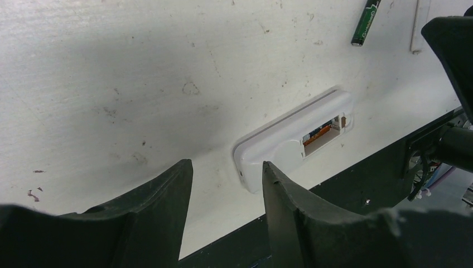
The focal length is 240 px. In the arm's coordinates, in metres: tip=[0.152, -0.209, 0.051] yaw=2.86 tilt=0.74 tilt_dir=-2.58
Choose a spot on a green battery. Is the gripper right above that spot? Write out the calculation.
Green battery: at (368, 11)
Spot straight below the gripper: (199, 142)
Offset right in the picture ≈ 0.166 m
Offset up in the picture ≈ 0.099 m
Picture right, in the arm's axes = (cos(yaw), sin(yaw)) = (cos(2.86), sin(2.86)) = (-0.961, 0.278)
Picture up, in the arm's axes = (-sin(yaw), cos(yaw)) = (-0.278, -0.961)
Move = offset right × picture right + offset up × picture up = 0.166 × (-0.961, 0.278) + 0.099 × (-0.278, -0.961) = (-0.187, -0.049) m
New position = tip + move = (0.152, -0.209) + (-0.187, -0.049) = (-0.035, -0.258) m
Length of the move = √((-0.187)² + (-0.049)²) = 0.193 m
Lined up (within 0.02 m)? 0.193 ≥ 0.02, so no
